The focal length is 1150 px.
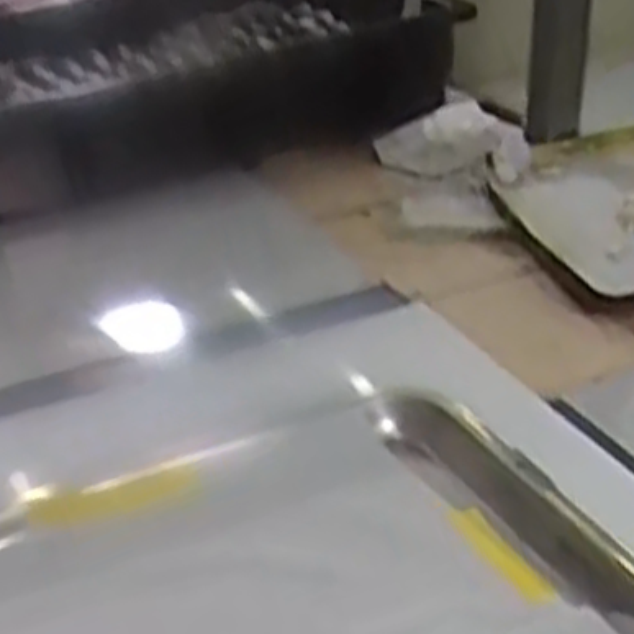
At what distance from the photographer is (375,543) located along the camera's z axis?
21.12 inches

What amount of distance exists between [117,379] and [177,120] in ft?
1.186

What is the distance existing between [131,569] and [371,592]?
0.362ft

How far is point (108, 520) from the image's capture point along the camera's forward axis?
555mm

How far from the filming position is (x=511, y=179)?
3.020 feet

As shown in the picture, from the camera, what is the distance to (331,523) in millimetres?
547

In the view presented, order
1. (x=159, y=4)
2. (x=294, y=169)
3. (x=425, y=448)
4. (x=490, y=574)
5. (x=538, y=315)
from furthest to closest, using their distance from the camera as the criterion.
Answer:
1. (x=159, y=4)
2. (x=294, y=169)
3. (x=538, y=315)
4. (x=425, y=448)
5. (x=490, y=574)

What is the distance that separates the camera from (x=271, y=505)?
559 mm

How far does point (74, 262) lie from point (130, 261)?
5.0 cm

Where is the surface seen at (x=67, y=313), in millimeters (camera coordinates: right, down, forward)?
(-231, -4, 1061)

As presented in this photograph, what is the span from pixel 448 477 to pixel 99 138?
1.730ft

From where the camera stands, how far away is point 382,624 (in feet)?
1.604

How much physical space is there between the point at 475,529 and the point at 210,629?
0.143 metres

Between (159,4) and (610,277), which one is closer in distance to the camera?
(610,277)

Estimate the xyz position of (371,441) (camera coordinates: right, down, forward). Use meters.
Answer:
(0.028, 0.065, 0.603)

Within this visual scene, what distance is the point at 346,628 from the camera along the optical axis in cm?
48.5

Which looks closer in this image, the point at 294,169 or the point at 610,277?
the point at 610,277

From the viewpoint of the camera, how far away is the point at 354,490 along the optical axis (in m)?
0.570

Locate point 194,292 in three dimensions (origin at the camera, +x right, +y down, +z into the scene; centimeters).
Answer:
(-11.6, -2.3, 108.9)

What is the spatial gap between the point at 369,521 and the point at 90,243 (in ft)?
1.771

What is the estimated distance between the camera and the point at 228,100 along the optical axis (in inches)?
38.92

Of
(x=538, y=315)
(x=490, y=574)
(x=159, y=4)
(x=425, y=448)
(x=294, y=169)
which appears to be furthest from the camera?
(x=159, y=4)

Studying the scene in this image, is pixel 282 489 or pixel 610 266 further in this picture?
pixel 610 266
